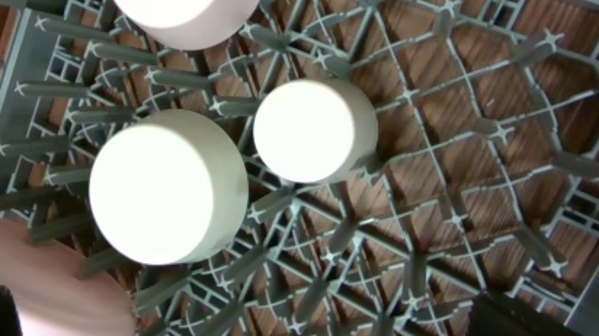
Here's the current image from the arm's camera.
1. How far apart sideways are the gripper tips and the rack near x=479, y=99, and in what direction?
Right: 0.164m.
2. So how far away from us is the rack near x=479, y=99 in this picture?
0.328m.
